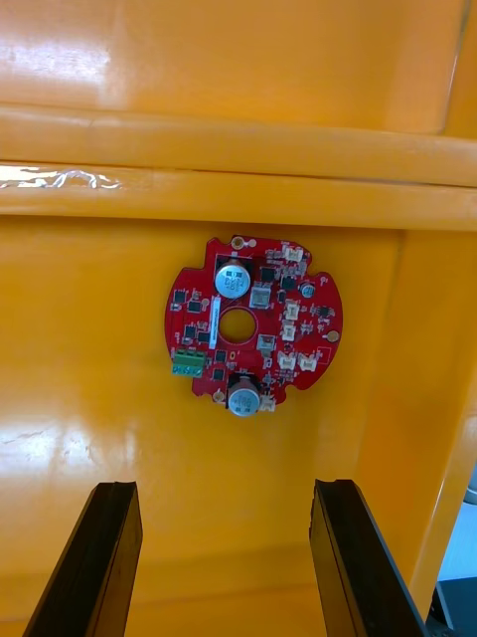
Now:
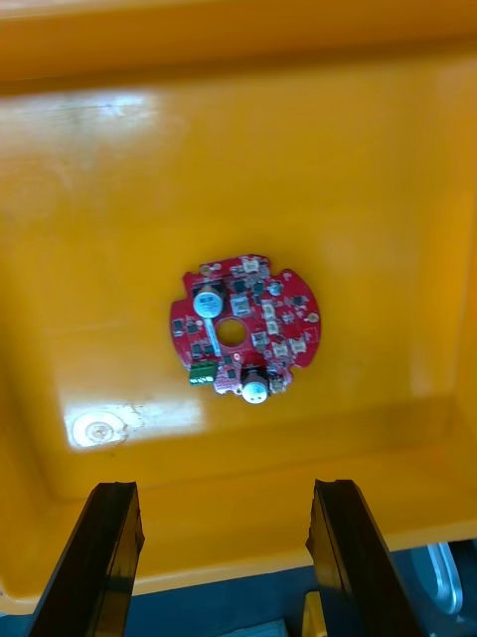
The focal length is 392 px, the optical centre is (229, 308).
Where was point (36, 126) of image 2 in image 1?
out of view
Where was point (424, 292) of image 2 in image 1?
[317, 446]
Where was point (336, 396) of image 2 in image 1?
[219, 537]
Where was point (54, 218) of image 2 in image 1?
out of view
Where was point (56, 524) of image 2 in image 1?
out of view
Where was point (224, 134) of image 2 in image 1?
[113, 284]
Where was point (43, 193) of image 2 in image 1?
out of view
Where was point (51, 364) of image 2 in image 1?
out of view
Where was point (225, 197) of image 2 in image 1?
[110, 344]
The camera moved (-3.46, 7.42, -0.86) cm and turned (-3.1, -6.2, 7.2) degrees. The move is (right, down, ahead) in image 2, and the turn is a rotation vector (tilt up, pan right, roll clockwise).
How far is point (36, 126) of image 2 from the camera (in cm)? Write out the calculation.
In image 1: out of view, so can't triangulate
Depth by eye ≈ 19.3 cm
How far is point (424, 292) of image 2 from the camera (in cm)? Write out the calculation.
In image 1: (317, 446)
Lens distortion: small
Without the rotation = (317, 446) rotated by (3.1, 6.2, -7.2) degrees = (377, 412)
Disparity in y = 412 − 292 = 120 px
Pixels from centre = 412 − 308 = 104 px
Depth = (focal length × move down − pixels from centre × move ahead) ÷ disparity = (392 × 7.42 − 104 × (-0.86)) ÷ 120 = (2908.64 − (-89.44)) ÷ 120 = 2998.08 ÷ 120 = 25.0 cm
